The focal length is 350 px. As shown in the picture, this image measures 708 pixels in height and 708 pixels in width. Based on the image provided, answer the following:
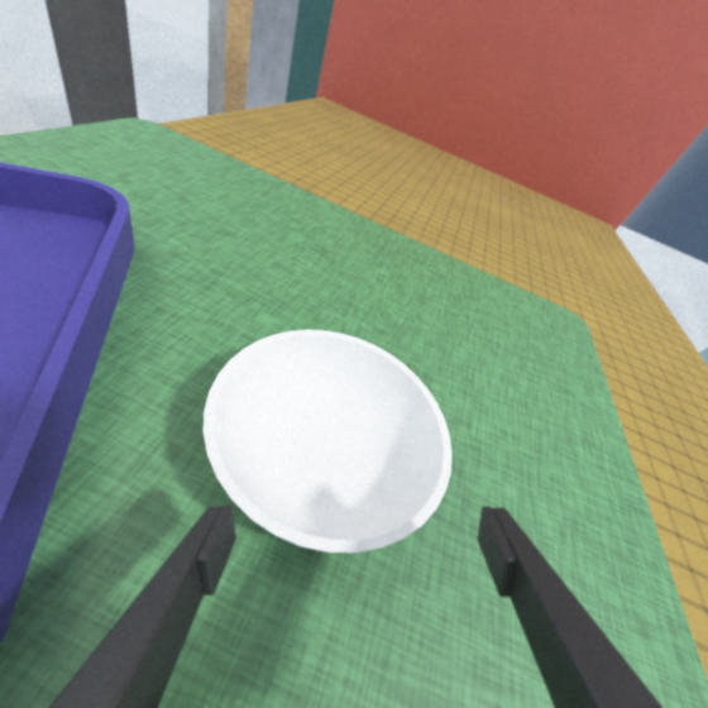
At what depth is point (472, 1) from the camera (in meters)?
0.496

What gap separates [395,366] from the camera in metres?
0.153

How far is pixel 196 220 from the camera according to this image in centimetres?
23.2

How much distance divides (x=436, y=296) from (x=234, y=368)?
0.570ft

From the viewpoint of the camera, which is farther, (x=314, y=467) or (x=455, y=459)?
(x=455, y=459)

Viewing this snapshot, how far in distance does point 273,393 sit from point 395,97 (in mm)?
639

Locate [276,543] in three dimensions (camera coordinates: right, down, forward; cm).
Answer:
(-2.5, 6.2, 11.5)

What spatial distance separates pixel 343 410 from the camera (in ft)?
0.511

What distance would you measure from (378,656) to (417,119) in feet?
2.305

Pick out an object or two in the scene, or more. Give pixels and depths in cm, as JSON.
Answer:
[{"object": "bowl", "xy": [326, 441], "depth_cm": 14.2}]

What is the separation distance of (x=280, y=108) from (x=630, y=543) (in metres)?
0.585

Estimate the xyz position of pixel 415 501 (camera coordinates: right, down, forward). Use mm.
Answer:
(21, 50, 119)

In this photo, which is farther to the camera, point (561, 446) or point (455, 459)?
point (561, 446)

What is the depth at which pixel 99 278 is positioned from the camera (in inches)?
5.52

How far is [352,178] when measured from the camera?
0.378 m

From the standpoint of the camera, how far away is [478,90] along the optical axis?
55.1 centimetres

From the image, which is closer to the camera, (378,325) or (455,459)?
(455,459)

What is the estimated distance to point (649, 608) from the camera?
0.454 ft
